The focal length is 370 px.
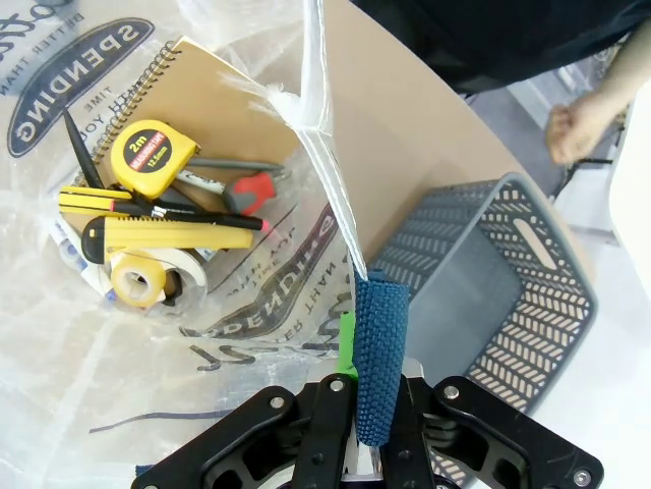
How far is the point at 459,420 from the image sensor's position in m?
0.086

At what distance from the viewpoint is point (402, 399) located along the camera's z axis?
9.4cm

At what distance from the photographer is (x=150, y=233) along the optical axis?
20.0 centimetres

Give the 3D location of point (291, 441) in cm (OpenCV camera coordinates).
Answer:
(-0.8, 5.2, 9.5)

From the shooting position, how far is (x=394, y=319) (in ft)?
0.333

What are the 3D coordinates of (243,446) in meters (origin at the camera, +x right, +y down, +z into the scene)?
(-0.019, 0.048, 0.083)

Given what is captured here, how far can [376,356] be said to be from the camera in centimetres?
9.7

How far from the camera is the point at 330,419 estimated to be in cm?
8.8

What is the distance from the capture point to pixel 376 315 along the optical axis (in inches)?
4.02

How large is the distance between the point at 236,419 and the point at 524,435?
0.243 ft

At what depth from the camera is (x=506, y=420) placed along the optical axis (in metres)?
0.081

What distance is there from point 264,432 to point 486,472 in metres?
0.062

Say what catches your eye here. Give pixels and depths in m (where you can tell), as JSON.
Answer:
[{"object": "spiral notebook", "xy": [219, 97]}, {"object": "yellow cutter", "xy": [168, 237], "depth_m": 0.204}, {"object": "tape roll", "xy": [138, 278]}, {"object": "yellow tape measure", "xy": [154, 155]}]
